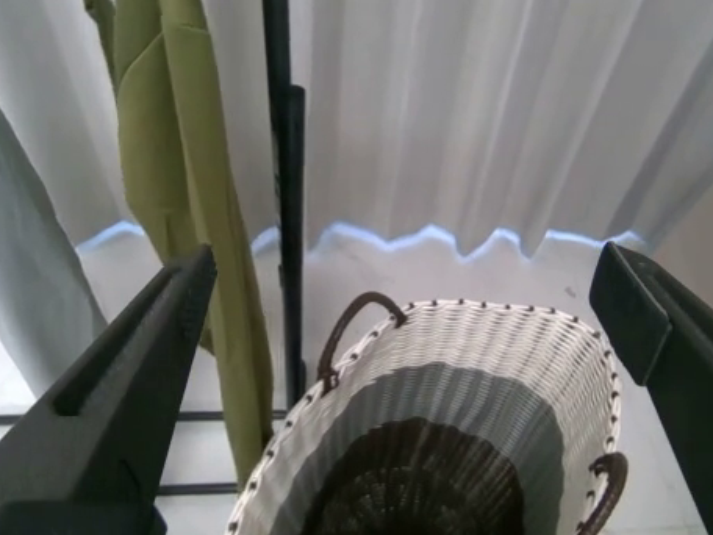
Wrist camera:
- Need depth of the spot at pixel (x=252, y=97) from the camera. I need it in centimeters. No need to be exact. Tell me briefly.
- Roughly 104 cm.
- How far into the scene is the spot at pixel (x=587, y=359), counting from the camera (centimeters)? No need to be exact. Answer in a sentence.
- The spot at pixel (x=587, y=359) sits about 68 cm away.
- From this vantage point, how far off is the spot at pixel (x=122, y=222) (centimeters)? No need to be exact. Tell me briefly.
- Looks like 132 cm.
